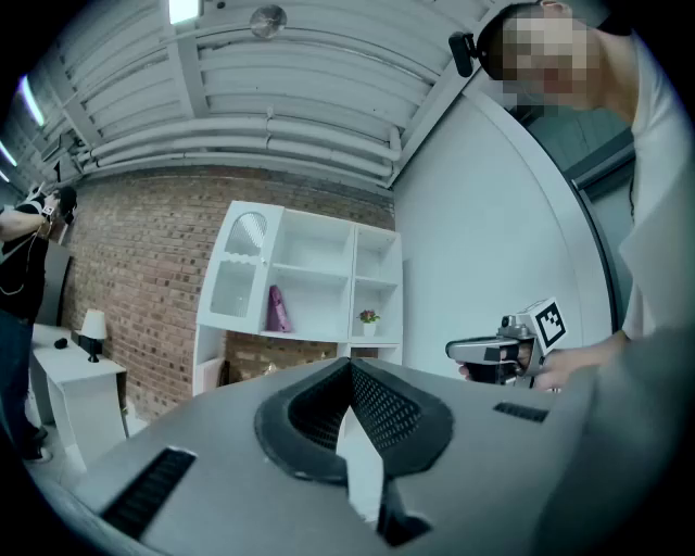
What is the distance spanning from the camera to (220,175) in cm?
109.5

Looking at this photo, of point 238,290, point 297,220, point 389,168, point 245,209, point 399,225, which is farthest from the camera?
point 399,225

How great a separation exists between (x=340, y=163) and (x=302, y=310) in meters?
1.21

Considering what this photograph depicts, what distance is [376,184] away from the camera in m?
1.50

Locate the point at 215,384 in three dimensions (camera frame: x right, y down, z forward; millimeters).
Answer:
(-643, 525, 578)

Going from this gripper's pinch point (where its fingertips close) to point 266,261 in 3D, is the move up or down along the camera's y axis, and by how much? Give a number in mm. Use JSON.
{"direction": "up", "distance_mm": 129}

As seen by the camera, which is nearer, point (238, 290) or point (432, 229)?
point (238, 290)

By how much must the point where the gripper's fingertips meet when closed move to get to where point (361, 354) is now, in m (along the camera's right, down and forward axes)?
(0.078, 0.460, 0.911)

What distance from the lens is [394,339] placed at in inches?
32.55

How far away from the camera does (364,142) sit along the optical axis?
99.4 cm

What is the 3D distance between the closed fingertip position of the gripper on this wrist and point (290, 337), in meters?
0.67

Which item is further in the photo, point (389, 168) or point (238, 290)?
point (389, 168)

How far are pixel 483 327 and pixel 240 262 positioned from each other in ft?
3.80

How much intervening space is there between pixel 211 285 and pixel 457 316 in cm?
121.0

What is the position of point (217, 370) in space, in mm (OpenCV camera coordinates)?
(-646, 466, 619)

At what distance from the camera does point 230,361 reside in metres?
0.81

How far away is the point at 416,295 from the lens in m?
1.07

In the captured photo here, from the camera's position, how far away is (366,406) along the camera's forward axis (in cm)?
8.4

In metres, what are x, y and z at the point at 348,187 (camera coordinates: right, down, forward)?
(0.000, -0.852, 1.435)

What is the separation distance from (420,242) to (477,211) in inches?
17.90

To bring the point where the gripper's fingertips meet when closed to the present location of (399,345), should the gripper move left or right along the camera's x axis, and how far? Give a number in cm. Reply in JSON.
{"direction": "right", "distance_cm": 26.6}

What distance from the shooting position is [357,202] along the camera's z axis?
141.0 cm

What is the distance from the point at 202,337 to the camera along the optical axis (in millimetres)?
587

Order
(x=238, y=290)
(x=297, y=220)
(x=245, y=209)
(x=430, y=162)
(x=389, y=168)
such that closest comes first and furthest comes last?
(x=238, y=290), (x=245, y=209), (x=297, y=220), (x=430, y=162), (x=389, y=168)

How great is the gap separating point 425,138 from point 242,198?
1649 mm

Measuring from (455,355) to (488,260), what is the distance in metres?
0.68

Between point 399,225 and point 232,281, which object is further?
point 399,225
